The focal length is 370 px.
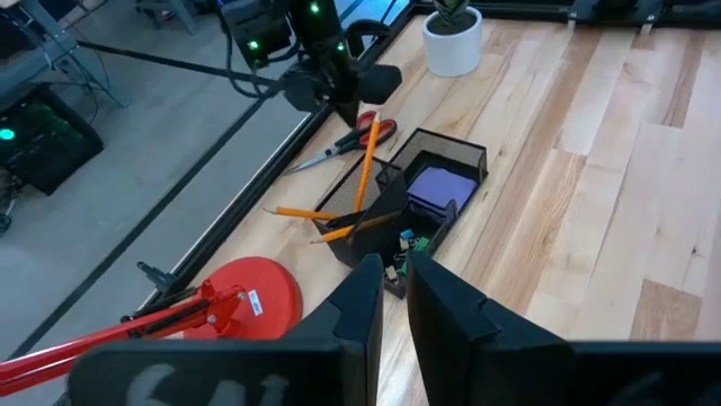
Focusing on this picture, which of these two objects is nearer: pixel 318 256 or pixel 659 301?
pixel 659 301

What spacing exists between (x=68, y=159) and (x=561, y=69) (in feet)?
9.089

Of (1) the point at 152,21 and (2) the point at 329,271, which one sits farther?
(1) the point at 152,21

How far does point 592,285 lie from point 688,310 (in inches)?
3.15

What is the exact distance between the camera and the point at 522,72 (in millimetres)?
590

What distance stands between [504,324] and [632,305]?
387 millimetres

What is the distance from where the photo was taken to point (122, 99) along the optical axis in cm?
271.2

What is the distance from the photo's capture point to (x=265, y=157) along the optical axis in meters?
1.945

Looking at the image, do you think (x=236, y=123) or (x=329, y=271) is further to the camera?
(x=236, y=123)

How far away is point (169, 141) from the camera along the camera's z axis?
7.431ft

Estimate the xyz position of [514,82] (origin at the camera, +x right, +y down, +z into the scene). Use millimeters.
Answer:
(242, -198, 580)

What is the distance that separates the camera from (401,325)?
0.402 meters

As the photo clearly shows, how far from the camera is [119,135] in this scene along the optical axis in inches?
96.75

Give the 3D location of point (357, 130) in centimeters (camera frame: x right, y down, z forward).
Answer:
(-0.9, -12.5, 60.0)

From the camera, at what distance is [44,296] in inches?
69.24

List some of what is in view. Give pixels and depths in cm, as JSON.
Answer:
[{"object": "purple notepad", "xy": [438, 185], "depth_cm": 48.7}, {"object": "small green eraser", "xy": [421, 241], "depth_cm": 44.0}]

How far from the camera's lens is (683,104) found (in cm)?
47.7

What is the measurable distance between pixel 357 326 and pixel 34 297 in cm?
239.0
